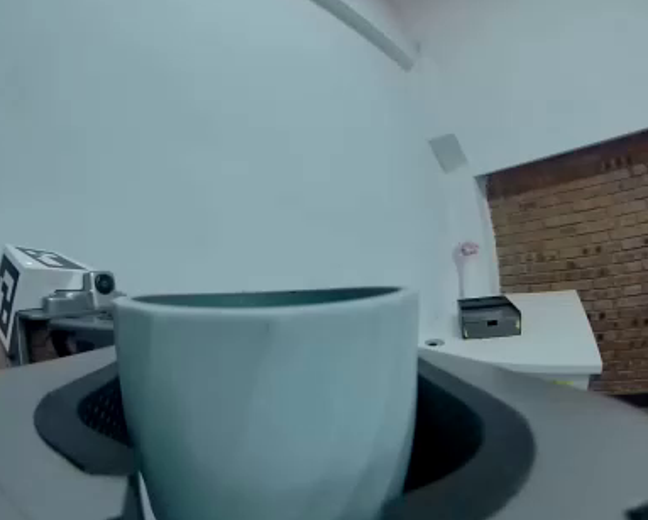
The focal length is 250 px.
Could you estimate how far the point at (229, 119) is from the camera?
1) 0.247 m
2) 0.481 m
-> 2
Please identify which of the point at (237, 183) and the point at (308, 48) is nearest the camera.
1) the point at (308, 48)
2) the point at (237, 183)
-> 2
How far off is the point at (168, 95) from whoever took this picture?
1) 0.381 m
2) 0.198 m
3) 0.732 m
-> 1
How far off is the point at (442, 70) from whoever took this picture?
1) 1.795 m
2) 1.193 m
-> 2
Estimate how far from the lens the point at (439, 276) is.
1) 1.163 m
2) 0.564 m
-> 1
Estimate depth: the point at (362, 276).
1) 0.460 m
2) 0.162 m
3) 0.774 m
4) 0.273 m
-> 3
